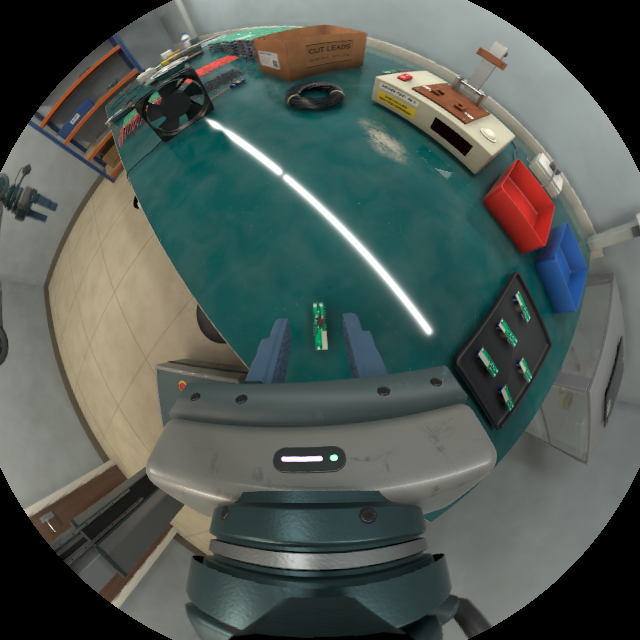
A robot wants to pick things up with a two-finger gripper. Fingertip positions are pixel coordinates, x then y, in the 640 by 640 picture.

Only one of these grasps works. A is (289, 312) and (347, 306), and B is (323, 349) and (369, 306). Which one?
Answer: A

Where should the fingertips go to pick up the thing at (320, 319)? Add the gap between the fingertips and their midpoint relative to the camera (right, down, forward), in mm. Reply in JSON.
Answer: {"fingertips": [[303, 326], [337, 325]], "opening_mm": 34, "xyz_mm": [0, 6, 210]}

